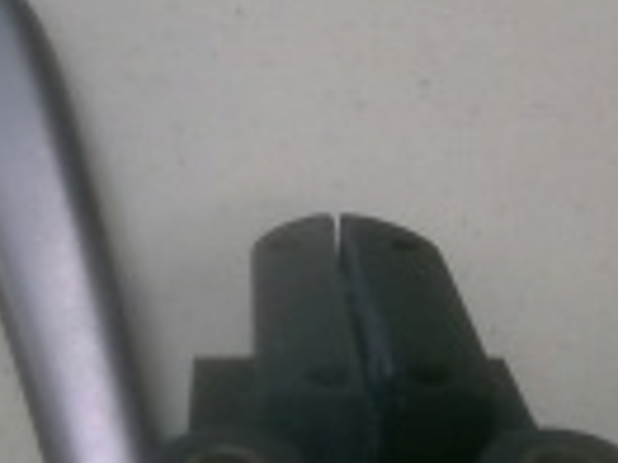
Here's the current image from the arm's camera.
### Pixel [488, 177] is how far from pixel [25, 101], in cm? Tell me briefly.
Close to 5.7cm.

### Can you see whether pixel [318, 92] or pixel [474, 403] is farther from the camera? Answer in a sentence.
Pixel [318, 92] lies farther out.

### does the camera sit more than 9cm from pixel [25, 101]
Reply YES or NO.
YES

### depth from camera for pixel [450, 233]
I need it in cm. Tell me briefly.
Estimated at 12.5cm.

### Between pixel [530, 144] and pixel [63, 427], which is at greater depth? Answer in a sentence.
It's pixel [530, 144].

